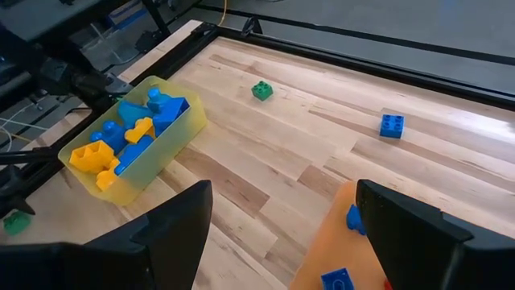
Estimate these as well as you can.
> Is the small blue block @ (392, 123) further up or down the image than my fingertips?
The small blue block @ (392, 123) is further up in the image.
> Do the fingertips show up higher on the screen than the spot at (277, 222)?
Yes.
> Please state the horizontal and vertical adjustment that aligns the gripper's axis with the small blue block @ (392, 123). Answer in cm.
It's 20.0cm right and 5.9cm down in the gripper's frame.
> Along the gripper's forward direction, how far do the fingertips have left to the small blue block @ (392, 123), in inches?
The small blue block @ (392, 123): 12.3in.
